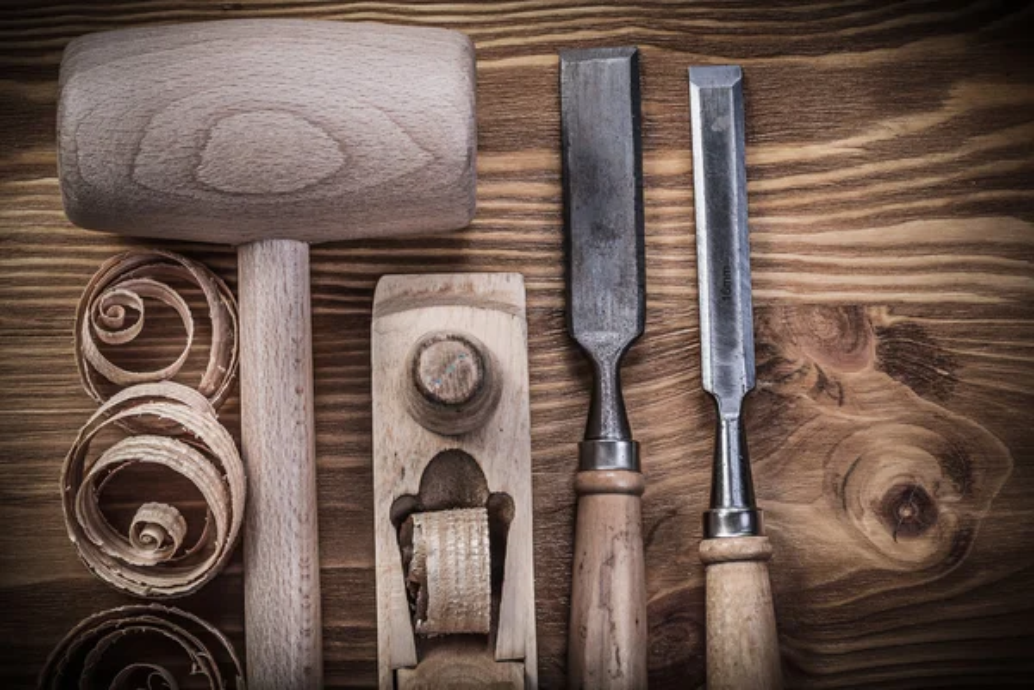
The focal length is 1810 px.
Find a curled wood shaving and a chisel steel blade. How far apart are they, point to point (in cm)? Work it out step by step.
Curled wood shaving: pixel (154, 520), depth: about 51.3 cm
Chisel steel blade: pixel (602, 218), depth: about 53.2 cm
Difference across the image: about 15.4 cm
Depth difference = 53.2 - 51.3 = 1.9 cm
Total distance = sqrt(difference across the image^2 + depth difference^2) = sqrt(15.4^2 + 1.9^2) = 15.5 cm
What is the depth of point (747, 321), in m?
0.531
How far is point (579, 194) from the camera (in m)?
0.533
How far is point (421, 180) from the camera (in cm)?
49.8
